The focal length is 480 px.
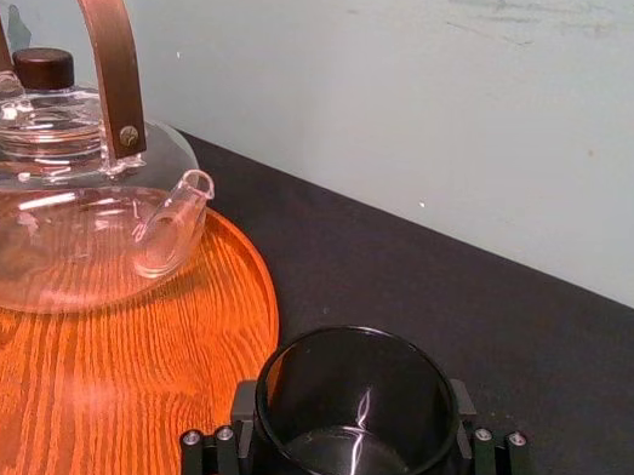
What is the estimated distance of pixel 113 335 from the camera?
25.6 cm

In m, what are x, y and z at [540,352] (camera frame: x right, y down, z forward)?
(0.129, 0.067, 0.269)

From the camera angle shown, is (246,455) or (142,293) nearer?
(246,455)

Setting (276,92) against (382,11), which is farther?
(276,92)

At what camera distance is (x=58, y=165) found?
23.9 centimetres

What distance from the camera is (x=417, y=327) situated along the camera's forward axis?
281 mm

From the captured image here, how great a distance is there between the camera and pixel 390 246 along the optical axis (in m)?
0.359

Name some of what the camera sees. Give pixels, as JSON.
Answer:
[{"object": "glass", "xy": [354, 406]}]

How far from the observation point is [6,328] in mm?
254

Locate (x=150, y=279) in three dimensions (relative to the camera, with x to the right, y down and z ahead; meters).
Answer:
(-0.090, 0.023, 0.261)

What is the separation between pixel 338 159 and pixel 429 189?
0.292 ft

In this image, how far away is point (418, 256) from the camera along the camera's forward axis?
1.148 feet

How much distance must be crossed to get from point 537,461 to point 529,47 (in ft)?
0.796

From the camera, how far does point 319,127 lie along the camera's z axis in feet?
1.391

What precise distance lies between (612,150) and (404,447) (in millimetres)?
231

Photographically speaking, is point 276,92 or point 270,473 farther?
point 276,92

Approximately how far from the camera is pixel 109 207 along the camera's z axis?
0.242 meters

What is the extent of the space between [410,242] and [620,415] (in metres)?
0.179
